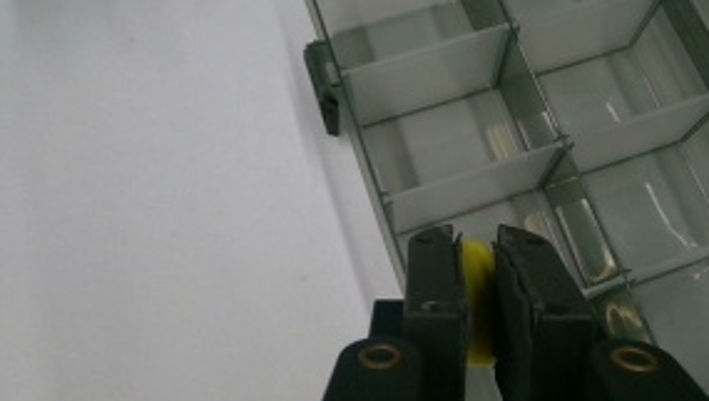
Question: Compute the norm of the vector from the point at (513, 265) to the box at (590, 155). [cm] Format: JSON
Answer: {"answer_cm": 13.2}

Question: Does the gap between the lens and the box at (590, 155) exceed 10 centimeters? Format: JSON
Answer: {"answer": true}

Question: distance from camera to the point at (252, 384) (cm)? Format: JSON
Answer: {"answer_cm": 19.8}

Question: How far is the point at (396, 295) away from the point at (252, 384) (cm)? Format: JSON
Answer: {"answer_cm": 6.2}

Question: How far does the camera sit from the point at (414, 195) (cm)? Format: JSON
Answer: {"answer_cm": 17.4}

